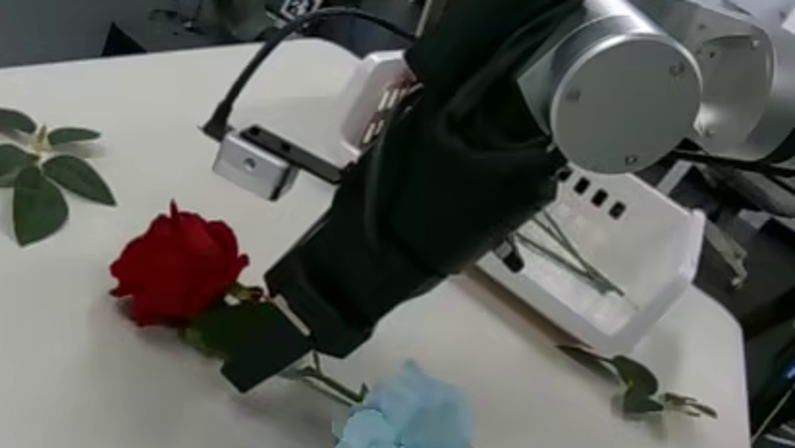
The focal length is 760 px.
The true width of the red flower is 0.079 m.
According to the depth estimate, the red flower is 0.440 m from the camera.
